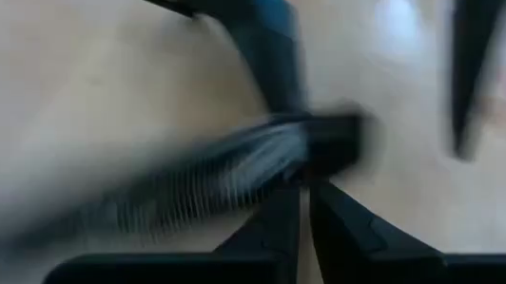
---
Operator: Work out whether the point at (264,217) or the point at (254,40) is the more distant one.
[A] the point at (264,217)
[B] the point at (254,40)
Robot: B
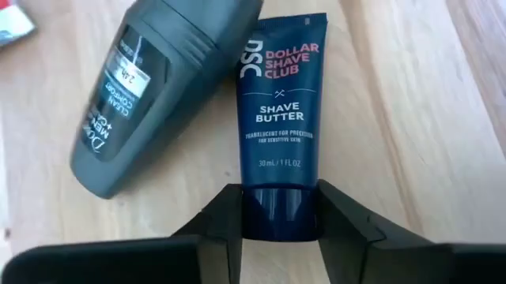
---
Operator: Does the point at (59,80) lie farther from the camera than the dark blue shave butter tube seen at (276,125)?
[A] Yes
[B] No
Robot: A
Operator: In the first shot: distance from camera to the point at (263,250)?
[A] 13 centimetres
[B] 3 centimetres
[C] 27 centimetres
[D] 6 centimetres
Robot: D
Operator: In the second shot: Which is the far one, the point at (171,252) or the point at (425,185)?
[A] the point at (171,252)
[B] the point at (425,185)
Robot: B
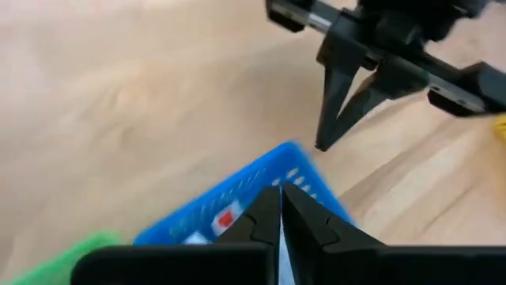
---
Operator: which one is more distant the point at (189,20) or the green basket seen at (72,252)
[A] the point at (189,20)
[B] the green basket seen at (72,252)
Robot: A
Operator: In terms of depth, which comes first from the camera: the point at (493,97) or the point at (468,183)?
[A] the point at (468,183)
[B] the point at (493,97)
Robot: B
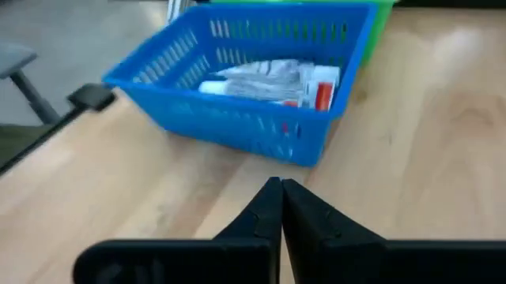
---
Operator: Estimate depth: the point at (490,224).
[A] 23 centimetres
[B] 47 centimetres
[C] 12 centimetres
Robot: C
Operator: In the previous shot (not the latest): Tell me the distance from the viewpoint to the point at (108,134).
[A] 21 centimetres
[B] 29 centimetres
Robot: A
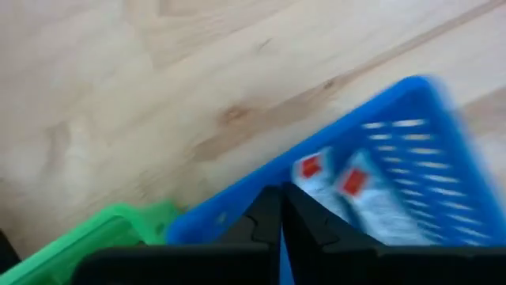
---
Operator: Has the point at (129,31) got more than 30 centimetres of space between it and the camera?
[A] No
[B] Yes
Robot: A
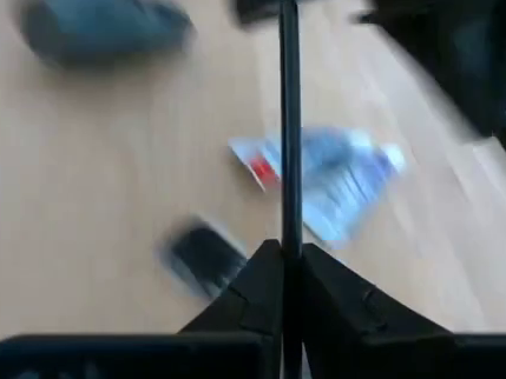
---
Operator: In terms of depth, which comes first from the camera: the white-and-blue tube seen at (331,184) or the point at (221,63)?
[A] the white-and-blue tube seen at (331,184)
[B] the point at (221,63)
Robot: A
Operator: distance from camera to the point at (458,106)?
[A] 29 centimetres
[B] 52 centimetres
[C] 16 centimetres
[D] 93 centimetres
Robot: C
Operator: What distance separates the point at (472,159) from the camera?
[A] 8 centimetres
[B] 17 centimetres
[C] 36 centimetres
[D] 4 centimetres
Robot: C
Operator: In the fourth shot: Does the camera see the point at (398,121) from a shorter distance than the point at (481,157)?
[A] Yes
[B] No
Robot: B
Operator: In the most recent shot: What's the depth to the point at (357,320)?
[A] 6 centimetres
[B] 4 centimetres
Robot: A
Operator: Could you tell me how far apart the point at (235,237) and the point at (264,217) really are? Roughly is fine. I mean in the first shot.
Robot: 1 centimetre
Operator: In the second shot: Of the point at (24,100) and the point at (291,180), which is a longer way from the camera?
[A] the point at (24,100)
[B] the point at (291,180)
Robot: A
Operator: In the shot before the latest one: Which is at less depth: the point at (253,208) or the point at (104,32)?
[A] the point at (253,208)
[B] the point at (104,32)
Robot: A
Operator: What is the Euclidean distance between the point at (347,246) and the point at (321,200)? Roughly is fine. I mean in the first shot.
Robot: 2 centimetres
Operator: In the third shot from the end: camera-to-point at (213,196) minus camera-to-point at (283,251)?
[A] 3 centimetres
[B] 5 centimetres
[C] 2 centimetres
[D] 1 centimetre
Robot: A
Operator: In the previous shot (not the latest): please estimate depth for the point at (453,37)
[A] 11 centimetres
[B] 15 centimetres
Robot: B
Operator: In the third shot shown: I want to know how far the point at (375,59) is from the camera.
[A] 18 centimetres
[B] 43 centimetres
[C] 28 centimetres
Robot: A
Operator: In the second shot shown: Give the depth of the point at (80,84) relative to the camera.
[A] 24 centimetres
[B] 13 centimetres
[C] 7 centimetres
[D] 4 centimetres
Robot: B
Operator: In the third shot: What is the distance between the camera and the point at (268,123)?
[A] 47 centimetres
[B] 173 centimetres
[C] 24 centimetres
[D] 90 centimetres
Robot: C
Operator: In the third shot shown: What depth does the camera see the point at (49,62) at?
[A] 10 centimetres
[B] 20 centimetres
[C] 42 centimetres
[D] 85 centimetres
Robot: B
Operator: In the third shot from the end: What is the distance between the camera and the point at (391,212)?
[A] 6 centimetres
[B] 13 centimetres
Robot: B
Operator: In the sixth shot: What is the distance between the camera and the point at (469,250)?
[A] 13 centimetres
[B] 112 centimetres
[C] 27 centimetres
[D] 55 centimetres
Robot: C
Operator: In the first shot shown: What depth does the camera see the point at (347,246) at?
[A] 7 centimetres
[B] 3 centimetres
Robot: A
